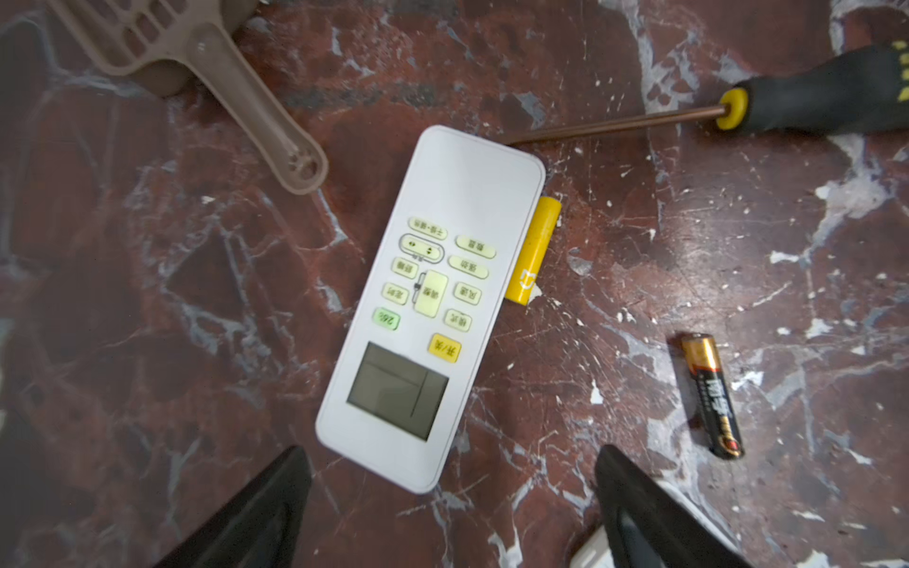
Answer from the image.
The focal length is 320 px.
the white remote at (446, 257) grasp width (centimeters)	5
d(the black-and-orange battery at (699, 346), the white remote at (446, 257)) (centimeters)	10
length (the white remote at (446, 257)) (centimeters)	13
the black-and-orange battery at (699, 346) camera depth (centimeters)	12
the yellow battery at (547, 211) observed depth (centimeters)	13
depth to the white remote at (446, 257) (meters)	0.13
